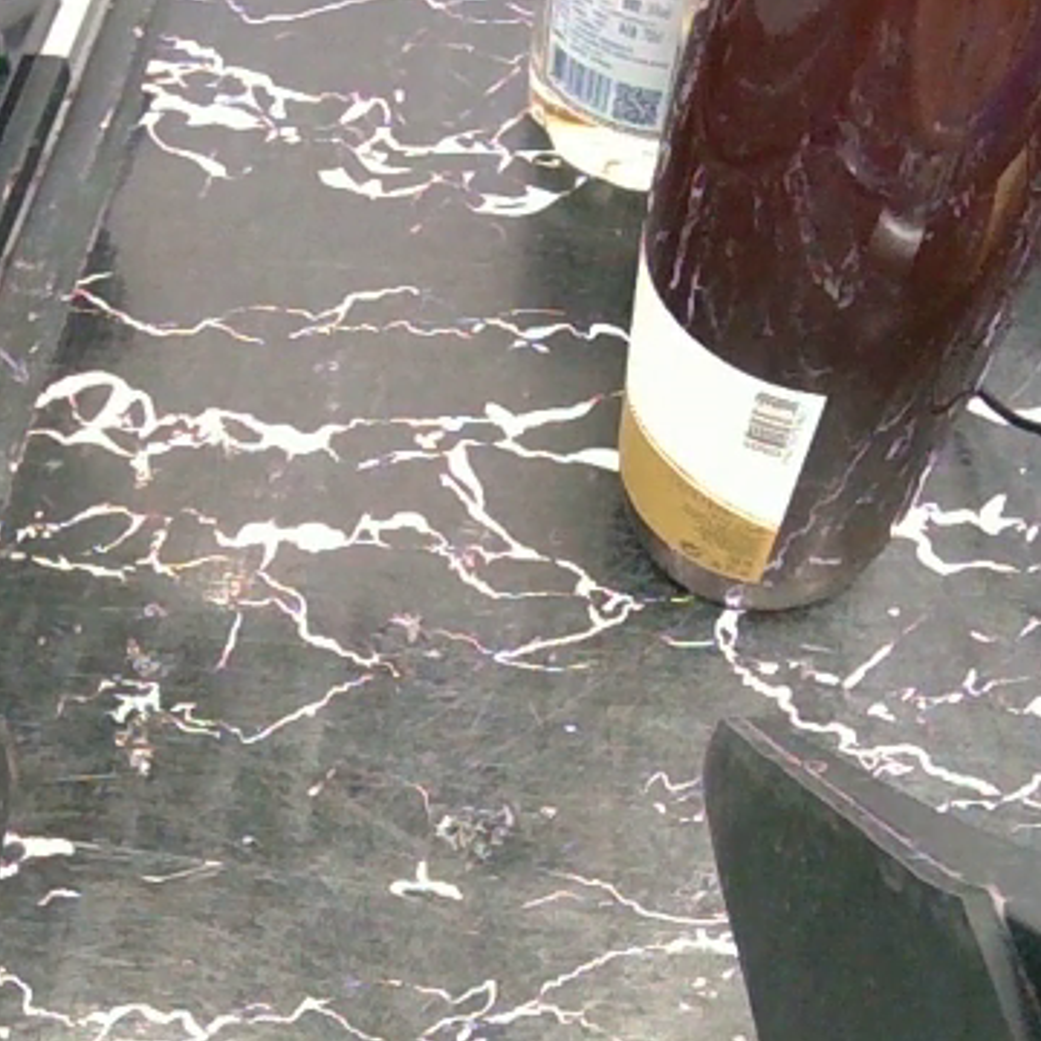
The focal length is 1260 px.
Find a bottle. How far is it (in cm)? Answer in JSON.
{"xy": [894, 76], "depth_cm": 19.7}
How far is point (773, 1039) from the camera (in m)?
0.124
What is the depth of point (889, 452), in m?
0.270
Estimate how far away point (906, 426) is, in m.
0.263
